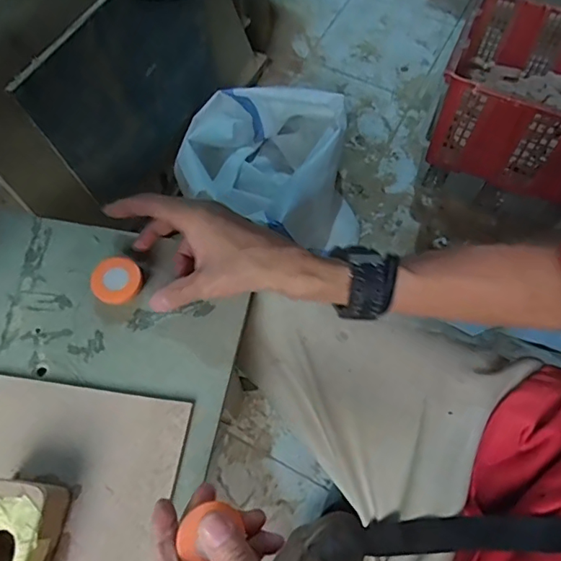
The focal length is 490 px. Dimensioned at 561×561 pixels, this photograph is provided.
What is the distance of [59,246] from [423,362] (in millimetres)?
327

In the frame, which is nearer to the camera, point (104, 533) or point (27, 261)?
point (104, 533)

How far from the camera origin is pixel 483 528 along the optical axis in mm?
367

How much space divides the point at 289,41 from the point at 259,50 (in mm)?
131

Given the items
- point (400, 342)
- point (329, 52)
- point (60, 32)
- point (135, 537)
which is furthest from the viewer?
point (329, 52)

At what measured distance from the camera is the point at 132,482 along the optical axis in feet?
1.120

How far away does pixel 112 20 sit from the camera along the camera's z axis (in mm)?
774

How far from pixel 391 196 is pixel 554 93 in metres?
0.390

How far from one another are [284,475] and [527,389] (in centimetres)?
53.7

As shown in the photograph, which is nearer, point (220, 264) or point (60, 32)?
point (220, 264)

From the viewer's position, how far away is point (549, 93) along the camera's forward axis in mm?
1019

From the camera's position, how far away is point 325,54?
130.1 centimetres

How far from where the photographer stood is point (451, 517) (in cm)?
38.7

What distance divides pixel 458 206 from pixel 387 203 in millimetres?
150

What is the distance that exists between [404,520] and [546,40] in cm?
111.3

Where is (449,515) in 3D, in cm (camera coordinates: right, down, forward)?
(13.3, 18.5, 38.9)

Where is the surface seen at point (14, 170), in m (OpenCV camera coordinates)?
(-0.389, -0.161, 0.720)

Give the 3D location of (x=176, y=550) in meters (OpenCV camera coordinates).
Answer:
(-0.057, 0.148, 0.271)

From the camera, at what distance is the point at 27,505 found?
297mm

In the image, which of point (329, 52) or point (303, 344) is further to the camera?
point (329, 52)

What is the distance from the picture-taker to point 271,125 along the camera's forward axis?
1.107m

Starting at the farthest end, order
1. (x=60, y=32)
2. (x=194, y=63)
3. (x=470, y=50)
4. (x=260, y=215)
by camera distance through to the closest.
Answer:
(x=470, y=50)
(x=194, y=63)
(x=260, y=215)
(x=60, y=32)

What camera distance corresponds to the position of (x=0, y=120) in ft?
2.174
